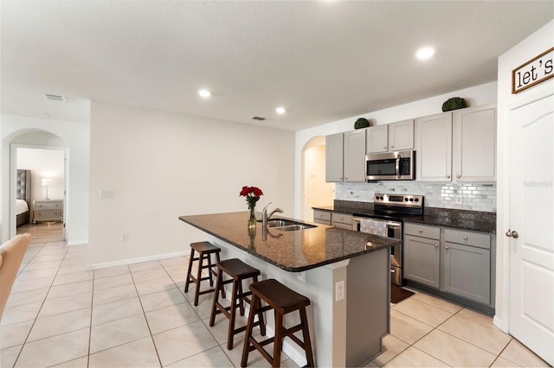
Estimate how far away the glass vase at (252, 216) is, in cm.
266.3
